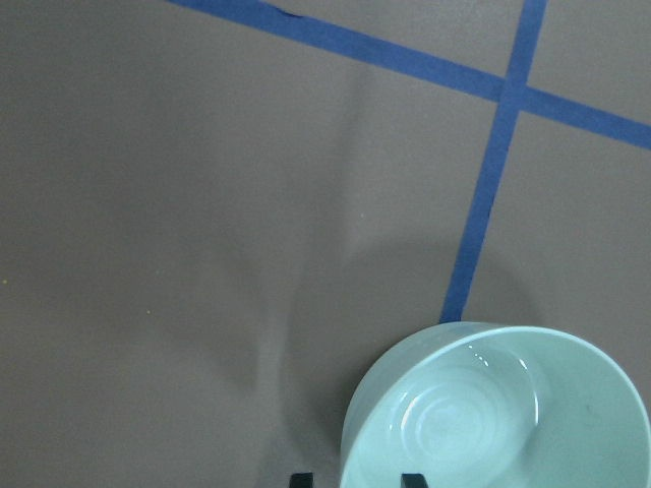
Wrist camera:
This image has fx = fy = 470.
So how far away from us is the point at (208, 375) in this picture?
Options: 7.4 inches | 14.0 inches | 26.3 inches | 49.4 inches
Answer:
7.4 inches
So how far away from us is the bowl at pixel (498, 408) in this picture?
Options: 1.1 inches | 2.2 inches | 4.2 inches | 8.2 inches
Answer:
8.2 inches
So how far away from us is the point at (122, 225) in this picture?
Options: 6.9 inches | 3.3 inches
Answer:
6.9 inches
